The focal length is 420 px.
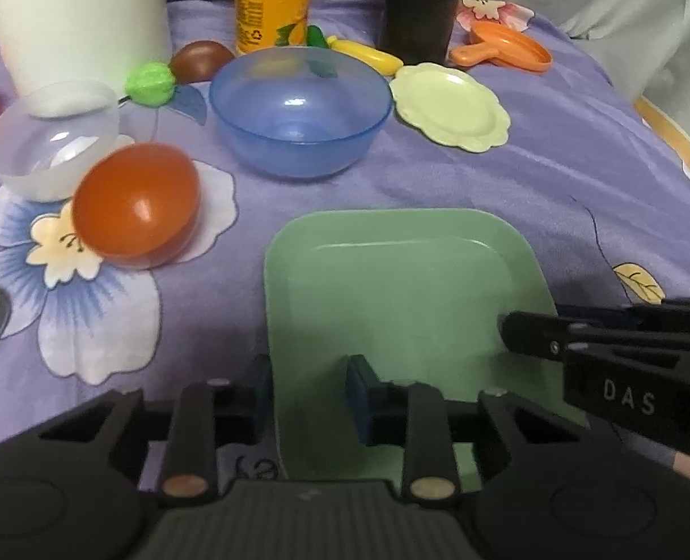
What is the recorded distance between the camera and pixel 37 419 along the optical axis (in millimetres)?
144

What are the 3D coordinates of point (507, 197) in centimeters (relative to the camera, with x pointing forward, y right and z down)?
(25.6, 10.7, -5.3)

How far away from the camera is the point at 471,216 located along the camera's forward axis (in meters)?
0.215

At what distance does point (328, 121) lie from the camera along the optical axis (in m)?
0.269

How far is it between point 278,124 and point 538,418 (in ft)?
0.799

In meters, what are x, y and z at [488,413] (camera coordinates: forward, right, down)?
(0.088, 0.033, 0.030)

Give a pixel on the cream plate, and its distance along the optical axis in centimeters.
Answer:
(451, 106), 29.6 centimeters

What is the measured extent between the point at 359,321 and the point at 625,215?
0.236m

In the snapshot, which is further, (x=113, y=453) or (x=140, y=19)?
(x=140, y=19)

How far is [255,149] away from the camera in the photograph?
0.669 ft

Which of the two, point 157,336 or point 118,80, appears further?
point 118,80

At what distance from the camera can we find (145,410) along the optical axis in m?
0.090

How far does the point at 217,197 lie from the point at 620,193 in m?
0.303

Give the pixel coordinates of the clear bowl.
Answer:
(48,154)

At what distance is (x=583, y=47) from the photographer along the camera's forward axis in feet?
1.532

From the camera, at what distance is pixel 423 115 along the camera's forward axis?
0.931 ft

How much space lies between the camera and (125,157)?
0.185 metres

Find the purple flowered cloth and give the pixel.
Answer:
(558, 171)

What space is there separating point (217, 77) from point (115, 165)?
0.266 feet

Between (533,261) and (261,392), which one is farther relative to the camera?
(533,261)

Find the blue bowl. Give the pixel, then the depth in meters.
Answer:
(300, 112), 0.272 meters
